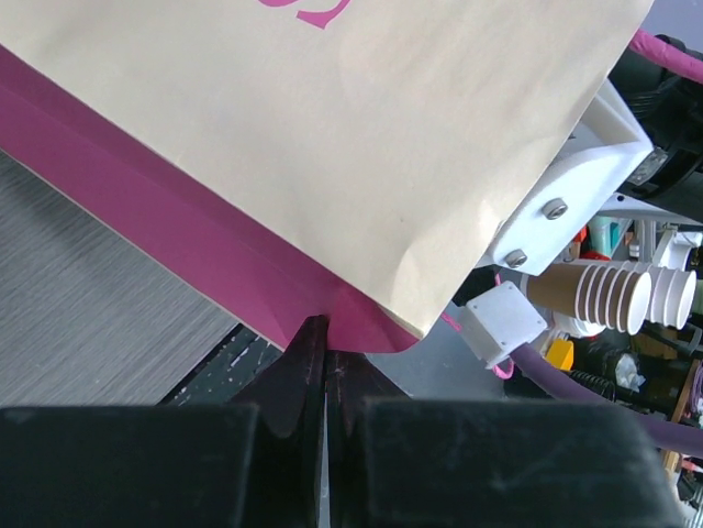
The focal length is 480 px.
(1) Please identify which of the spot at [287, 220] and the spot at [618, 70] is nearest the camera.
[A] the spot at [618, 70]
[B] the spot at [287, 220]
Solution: B
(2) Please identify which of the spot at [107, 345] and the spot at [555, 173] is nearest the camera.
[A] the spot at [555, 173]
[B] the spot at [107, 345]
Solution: A
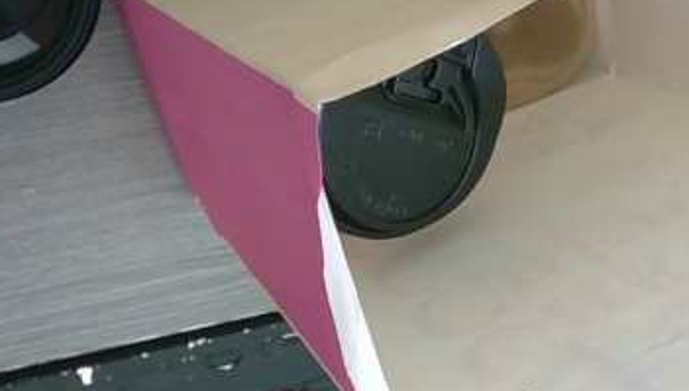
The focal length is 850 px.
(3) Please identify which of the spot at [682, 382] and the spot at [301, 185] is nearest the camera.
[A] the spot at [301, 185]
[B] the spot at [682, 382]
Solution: A
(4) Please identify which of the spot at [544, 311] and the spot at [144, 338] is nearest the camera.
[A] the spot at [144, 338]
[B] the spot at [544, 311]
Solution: B
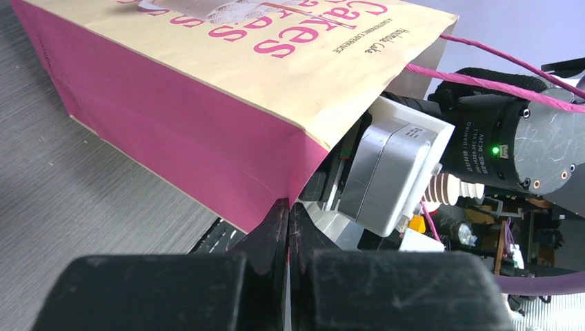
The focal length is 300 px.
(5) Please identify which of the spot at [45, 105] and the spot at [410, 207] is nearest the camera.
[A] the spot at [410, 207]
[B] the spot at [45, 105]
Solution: A
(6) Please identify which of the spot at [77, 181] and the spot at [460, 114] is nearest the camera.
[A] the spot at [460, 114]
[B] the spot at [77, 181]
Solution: A
